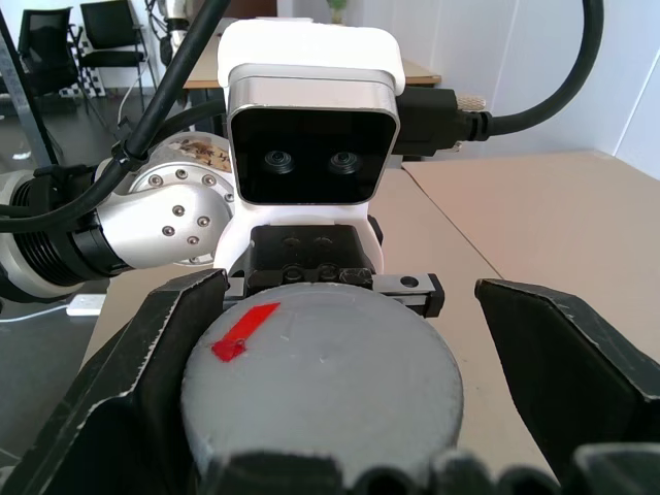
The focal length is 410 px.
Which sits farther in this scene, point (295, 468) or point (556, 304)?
point (556, 304)

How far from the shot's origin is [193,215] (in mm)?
187

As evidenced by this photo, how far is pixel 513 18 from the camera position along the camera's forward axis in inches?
34.82

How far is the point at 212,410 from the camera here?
0.07 meters

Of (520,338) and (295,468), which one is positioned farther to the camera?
(520,338)

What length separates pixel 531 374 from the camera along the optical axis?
7.7 centimetres

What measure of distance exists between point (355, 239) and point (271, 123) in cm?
5.2

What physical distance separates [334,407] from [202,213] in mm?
142

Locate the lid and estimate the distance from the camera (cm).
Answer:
[322, 392], 6.8 cm

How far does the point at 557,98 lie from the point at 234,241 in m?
0.11

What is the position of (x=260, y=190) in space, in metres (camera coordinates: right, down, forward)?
(-0.019, -0.016, 0.117)

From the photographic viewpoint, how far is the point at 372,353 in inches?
2.92

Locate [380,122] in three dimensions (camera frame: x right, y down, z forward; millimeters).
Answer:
(13, -30, 99)

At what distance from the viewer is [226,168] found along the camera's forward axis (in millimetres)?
193

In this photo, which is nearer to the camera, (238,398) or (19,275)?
(238,398)

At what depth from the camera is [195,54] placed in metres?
0.11

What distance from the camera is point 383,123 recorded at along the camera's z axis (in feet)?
0.33

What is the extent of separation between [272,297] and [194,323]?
0.02 meters
